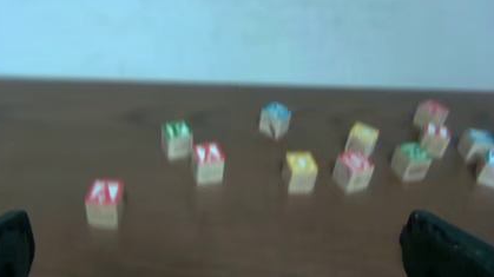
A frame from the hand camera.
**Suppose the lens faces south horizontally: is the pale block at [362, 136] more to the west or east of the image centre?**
West

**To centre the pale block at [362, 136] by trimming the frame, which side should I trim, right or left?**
Left

